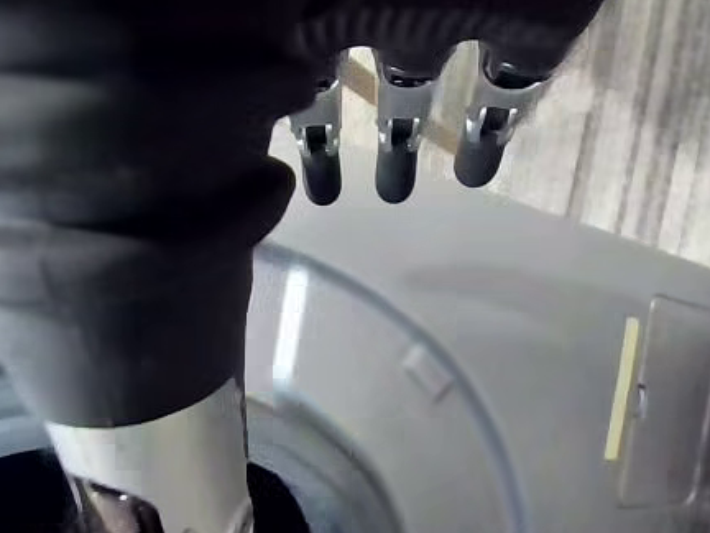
Question: From the camera's point of view, which is nearer: point (413, 5) or point (549, 69)?
Answer: point (413, 5)

Question: How far are point (321, 456) and point (413, 5) from each other? In metres, please.
Answer: approximately 0.221 metres

Question: Which is the far one, point (627, 489) or point (45, 165)?
Answer: point (627, 489)

Question: Do you think point (321, 456) or point (209, 359) is closer to the camera?
Answer: point (209, 359)

Question: Camera distance of point (595, 361)? In metres, please.
Answer: approximately 0.350 metres

Question: Measure the straight-line distance from point (549, 69) to point (209, 359). In metres, please.
Answer: approximately 0.089 metres

Question: Could you work out the distance between point (627, 489) and point (595, 361)? In metres, please.
Answer: approximately 0.111 metres

